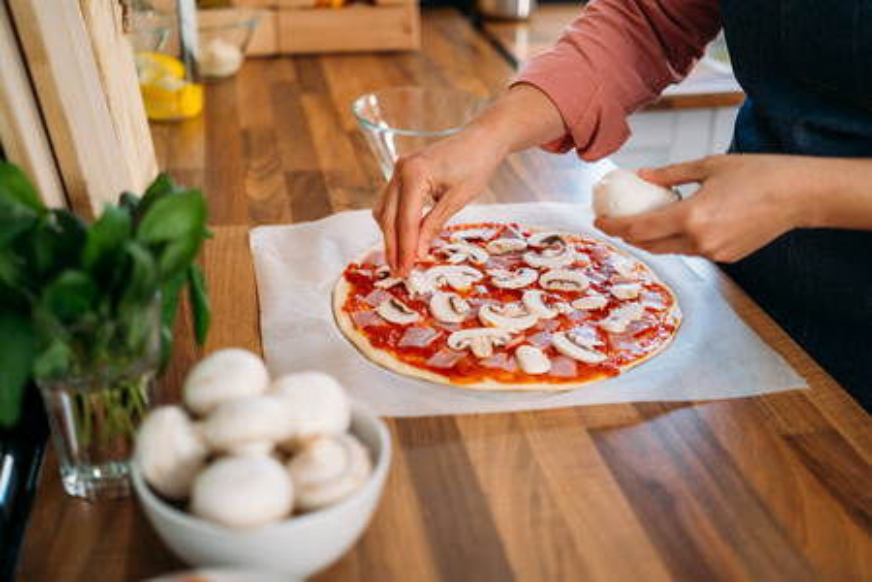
### I need to know which is larger in reality, the white parchment paper or the raw pizza dough.
Options: the white parchment paper | the raw pizza dough
the white parchment paper

### Quick check: how far is the unbaked pizza near (508, 309) from the white parchment paper near (386, 392)?
Options: 15 cm | 35 cm | 54 cm | 23 cm
15 cm

### From end to end, how long is the unbaked pizza?
Options: 46 cm | 29 cm | 18 cm | 11 cm
29 cm

### how long is the thing, the pizza crust
Options: 15 cm | 27 cm | 50 cm | 8 cm
27 cm

